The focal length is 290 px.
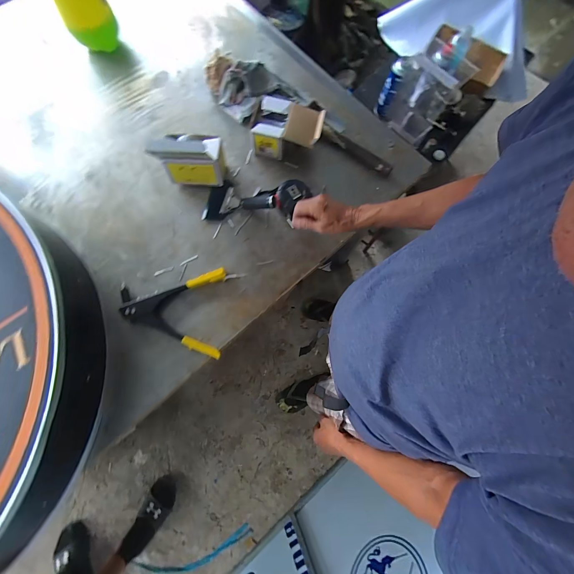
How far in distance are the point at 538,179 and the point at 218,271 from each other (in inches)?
22.13

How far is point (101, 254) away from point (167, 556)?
1.238 m

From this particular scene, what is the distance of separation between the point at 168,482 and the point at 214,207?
3.876 feet

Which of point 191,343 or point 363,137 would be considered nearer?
point 191,343

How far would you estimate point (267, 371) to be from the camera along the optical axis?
1.329 metres

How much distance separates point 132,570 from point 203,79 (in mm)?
1795

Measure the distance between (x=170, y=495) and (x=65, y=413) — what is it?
80.9 cm

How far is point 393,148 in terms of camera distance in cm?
78.9

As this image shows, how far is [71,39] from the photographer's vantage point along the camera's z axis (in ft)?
2.567

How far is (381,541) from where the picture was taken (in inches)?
34.66

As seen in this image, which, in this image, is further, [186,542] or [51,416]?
[186,542]

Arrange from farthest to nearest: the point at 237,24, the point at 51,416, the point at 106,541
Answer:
the point at 106,541, the point at 237,24, the point at 51,416

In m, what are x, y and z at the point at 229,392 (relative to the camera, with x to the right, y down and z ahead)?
(-0.264, 0.487, 1.321)

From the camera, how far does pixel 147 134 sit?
776 mm

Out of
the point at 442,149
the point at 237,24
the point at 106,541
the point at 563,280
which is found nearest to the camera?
the point at 563,280

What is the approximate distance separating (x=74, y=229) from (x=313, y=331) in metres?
1.030

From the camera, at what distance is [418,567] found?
30.30 inches

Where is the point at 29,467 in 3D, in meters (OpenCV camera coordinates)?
(-0.392, 0.274, 0.438)

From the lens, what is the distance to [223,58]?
2.469 feet

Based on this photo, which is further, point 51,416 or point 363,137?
point 363,137

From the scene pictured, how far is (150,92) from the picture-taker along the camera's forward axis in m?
0.791

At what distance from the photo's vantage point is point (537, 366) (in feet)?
0.560

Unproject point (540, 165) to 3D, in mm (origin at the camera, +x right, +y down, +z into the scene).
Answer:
(181, -87, 206)
